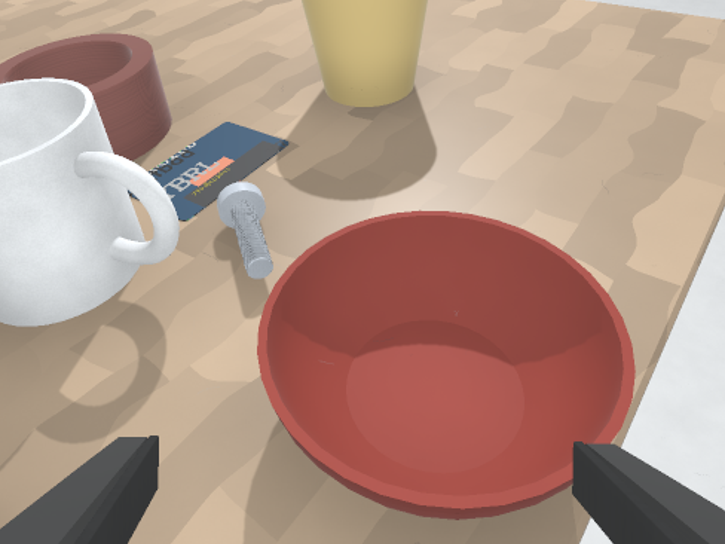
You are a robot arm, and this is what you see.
Would you say the end effector should go up or down, in its camera view, to point directly at the mug located at column 34, row 201? Answer: up
I'm aiming for the bowl located at column 444, row 363: left or right from here? Answer: right
What's the horizontal offset of the card located at column 213, row 165 from the tool tip in this view? Give it in metres. Answer: left by 0.072
For alignment with the mug located at column 34, row 201, what lateral step should the arm take? Give it in metres. Answer: left by 0.116
Sideways, where's the cup located at column 366, row 11 compared to the fingertips? Give it in metres. Answer: right by 0.016
